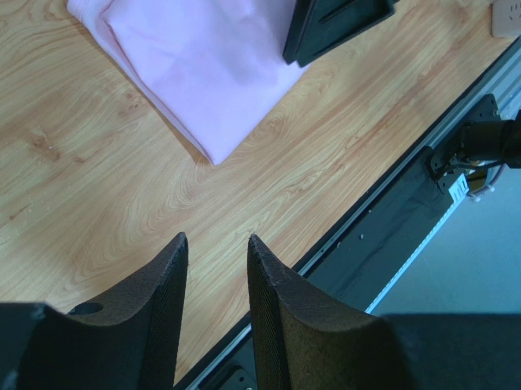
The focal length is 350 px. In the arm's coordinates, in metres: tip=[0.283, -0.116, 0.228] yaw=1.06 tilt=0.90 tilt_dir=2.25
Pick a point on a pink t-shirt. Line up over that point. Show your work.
Pink t-shirt: pixel (192, 57)
Where the gripper would land: (123, 203)
Gap right in the picture ≈ 0.066 m
Gap up in the picture ≈ 0.147 m
Picture right, in the arm's axes = (cos(yaw), sin(yaw)) = (cos(1.06), sin(1.06)) = (0.489, 0.872)
Picture up, in the arm's axes = (-sin(yaw), cos(yaw)) = (-0.872, 0.489)
Move = gap right × picture right + gap up × picture up = 0.066 × (0.489, 0.872) + 0.147 × (-0.872, 0.489) = (-0.096, 0.129) m
New position = tip + move = (0.283, -0.116) + (-0.096, 0.129) = (0.187, 0.013) m
Distance to move = √((-0.096)² + 0.129²) = 0.161 m
Lined up before moving (within 0.02 m)? 0.161 ≥ 0.02, so no
